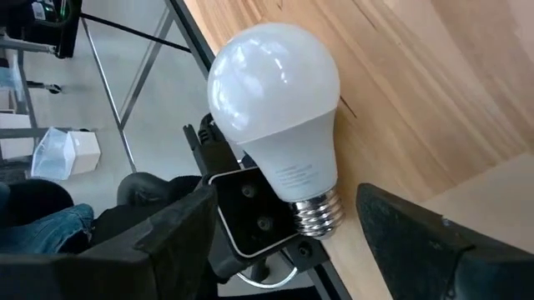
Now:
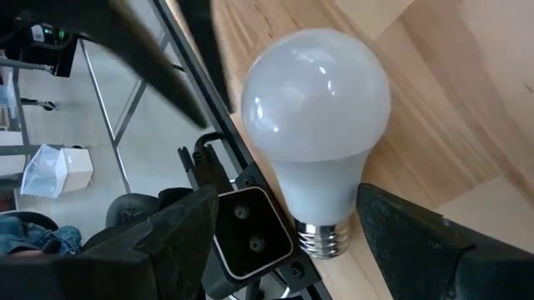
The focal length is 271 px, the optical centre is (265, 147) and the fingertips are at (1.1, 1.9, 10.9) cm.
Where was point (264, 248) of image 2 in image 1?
[272, 228]
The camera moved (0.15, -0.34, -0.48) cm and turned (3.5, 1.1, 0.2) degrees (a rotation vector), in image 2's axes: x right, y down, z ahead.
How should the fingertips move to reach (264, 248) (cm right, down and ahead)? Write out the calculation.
Same point in image 1: (272, 228)
Lens distortion: small
With the camera's turn undone = (272, 228) rotated by (-3.5, -1.1, -0.2) degrees = (267, 246)
Parallax in x = 267 - 264 = 3 px, too small to triangulate
Estimated depth ~ 13.6 cm
Right of the camera = (x - centre x) * depth / focal length = (264 - 265) * 13.6 / 271 = -0.1 cm
Down from the camera = (y - centre y) * depth / focal length = (248 - 147) * 13.6 / 271 = 5.1 cm
Offset = (right, down, depth) - fingertips = (-0.1, 5.1, 13.6) - (1.1, 1.9, 10.9) = (-1.2, 3.2, 2.7) cm
Between the fingers? no
